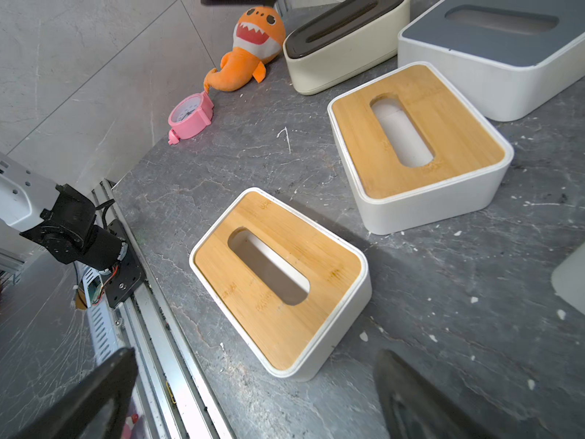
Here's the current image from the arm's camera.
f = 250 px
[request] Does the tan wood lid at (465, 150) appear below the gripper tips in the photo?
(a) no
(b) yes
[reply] a
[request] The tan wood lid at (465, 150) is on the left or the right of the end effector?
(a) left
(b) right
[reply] b
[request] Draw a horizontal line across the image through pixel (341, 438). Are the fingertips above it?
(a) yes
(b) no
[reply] a
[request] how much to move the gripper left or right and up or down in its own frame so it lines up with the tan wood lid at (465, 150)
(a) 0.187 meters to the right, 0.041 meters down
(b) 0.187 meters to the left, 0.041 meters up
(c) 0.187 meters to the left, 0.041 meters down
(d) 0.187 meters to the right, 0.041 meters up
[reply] d
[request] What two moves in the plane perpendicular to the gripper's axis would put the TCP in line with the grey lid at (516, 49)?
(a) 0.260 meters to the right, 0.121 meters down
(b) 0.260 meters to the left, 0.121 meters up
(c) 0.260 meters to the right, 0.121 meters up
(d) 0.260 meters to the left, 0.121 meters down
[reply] c
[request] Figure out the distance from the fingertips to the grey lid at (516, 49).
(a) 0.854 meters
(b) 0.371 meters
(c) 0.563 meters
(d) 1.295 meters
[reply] b
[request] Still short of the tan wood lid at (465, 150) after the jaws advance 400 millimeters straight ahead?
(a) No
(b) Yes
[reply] a
